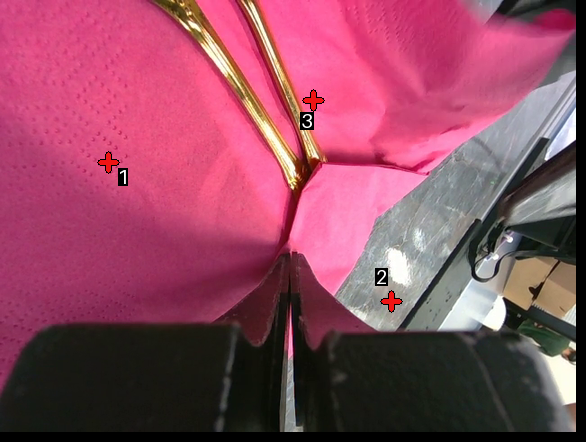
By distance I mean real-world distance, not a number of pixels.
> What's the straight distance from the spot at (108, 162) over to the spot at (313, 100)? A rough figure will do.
~7 centimetres
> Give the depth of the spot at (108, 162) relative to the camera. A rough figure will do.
9 centimetres, roughly.
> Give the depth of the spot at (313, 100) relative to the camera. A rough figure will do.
12 centimetres from the camera.
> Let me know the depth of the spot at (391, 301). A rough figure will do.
28 centimetres, roughly.
